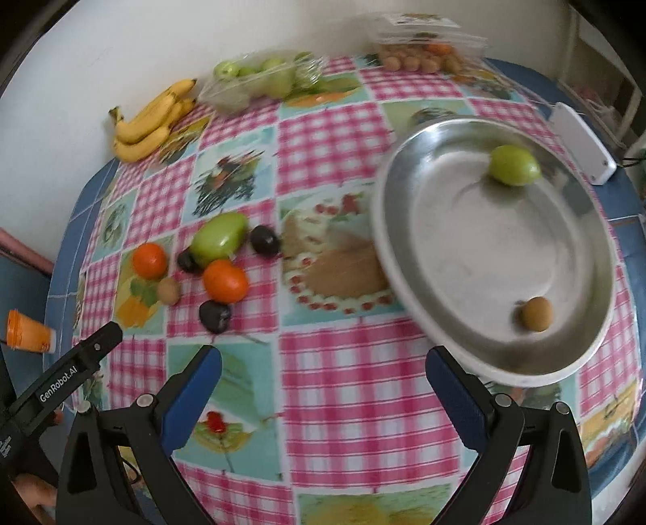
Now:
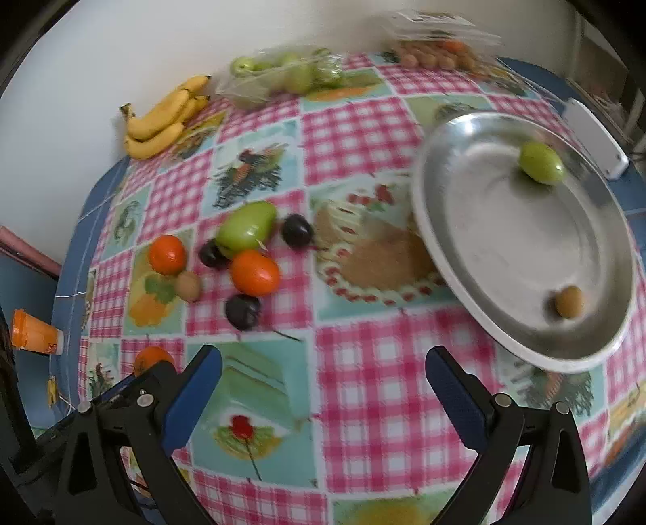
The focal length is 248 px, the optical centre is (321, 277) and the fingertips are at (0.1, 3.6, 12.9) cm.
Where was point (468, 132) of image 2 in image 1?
[439, 138]
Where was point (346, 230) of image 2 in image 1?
[311, 240]
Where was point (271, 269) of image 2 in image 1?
[239, 277]
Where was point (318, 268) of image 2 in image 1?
[284, 277]
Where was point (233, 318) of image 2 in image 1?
[207, 322]
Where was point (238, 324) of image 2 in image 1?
[211, 328]
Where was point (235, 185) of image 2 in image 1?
[213, 192]
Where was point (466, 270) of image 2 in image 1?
[426, 281]
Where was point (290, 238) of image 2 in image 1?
[259, 248]
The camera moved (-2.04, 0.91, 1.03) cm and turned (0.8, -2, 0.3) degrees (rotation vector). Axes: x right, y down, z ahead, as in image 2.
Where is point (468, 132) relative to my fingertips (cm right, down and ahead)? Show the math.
Match in image 1: (439, 138)
Lens distortion: too large to triangulate
Depth by eye ≈ 17.0 cm
Right of the camera ≈ 13.5 cm
Down from the camera ≈ -13.4 cm
From the fingertips = (right, down, depth) - fingertips = (13.5, -13.4, 17.0) - (0.1, 3.6, 12.9) = (13.4, -17.0, 4.1) cm
Would the fingertips close on that exact spot? no
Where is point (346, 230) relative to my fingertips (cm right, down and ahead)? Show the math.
Match in image 1: (311, 240)
Lens distortion: small
Without the rotation = (311, 240) rotated by (-0.8, 2, -0.3) degrees = (319, 244)
Shift in x = 319 - 346 = -27 px
Pixels from centre = 319 - 321 = -2 px
Depth = (focal length · move right - pixels from centre · move ahead) / shift = (248 · (-2.04) - (-2) · 1.03) / (-27) = (-505.92 - (-2.06)) / (-27) = -503.86 / (-27) = 18.7 cm
Right of the camera = (x - centre x) · depth / focal length = (346 - 321) · 18.7 / 248 = 1.9 cm
Down from the camera = (y - centre y) · depth / focal length = (230 - 277) · 18.7 / 248 = -3.5 cm
From the fingertips = (right, down, depth) - fingertips = (1.9, -3.5, 18.7) - (0.1, 3.6, 12.9) = (1.8, -7.1, 5.8) cm
Would the fingertips close on that exact spot? no
